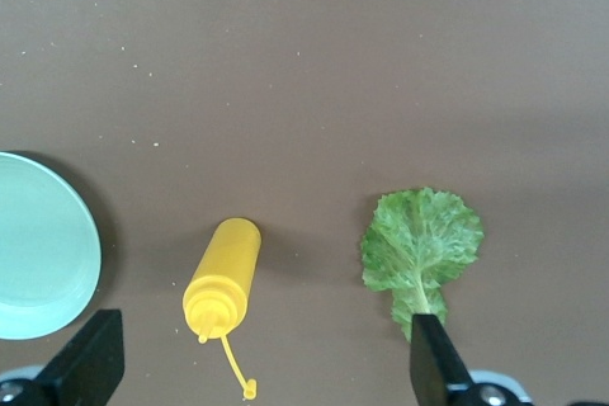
Turn this picture through a half turn: is the lettuce leaf then on the right or left of it?
[A] right [B] left
Answer: [B]
Would a sideways shift to the camera's right take the gripper away from or toward the yellow squeeze bottle at (217,292)?
[A] toward [B] away from
Answer: [B]
To move the lettuce leaf onto the spot of the yellow squeeze bottle at (217,292) by the shortest path, which way does it go in the image, right or left?
[A] left [B] right
Answer: [A]
